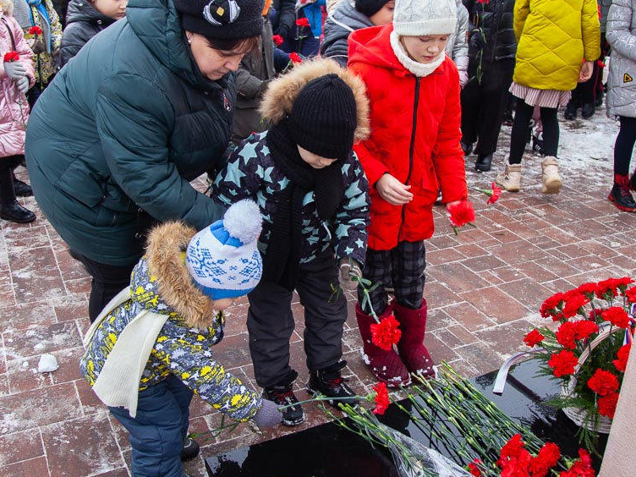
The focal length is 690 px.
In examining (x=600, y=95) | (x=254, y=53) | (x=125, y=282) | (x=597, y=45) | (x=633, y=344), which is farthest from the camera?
(x=600, y=95)

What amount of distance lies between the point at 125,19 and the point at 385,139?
1234mm

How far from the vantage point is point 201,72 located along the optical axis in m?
2.47

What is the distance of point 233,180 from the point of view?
277 centimetres

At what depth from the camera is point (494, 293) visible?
4.47 metres

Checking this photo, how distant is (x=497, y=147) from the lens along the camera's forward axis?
755cm

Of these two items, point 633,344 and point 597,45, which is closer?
point 633,344

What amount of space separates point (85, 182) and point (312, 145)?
0.88 meters

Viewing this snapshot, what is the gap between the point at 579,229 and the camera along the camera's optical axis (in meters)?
5.47

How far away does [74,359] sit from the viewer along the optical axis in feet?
12.0

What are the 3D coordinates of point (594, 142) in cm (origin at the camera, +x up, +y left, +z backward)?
(108, -309, -770)

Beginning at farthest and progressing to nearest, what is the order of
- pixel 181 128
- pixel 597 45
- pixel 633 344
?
1. pixel 597 45
2. pixel 181 128
3. pixel 633 344

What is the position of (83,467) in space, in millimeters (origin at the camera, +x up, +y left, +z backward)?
(-966, 994, -2932)

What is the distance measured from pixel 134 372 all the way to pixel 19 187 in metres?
4.06

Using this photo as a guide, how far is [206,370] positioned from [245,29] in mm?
1206

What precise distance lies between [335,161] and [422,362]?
1372 millimetres

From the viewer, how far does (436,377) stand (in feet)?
10.6

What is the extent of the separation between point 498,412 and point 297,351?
1267 mm

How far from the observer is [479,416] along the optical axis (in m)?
2.85

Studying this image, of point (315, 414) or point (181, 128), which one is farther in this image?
point (315, 414)

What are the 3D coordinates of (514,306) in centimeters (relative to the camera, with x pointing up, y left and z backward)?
(-42, -122, -431)

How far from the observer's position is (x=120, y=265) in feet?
9.43

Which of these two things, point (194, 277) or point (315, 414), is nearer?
point (194, 277)
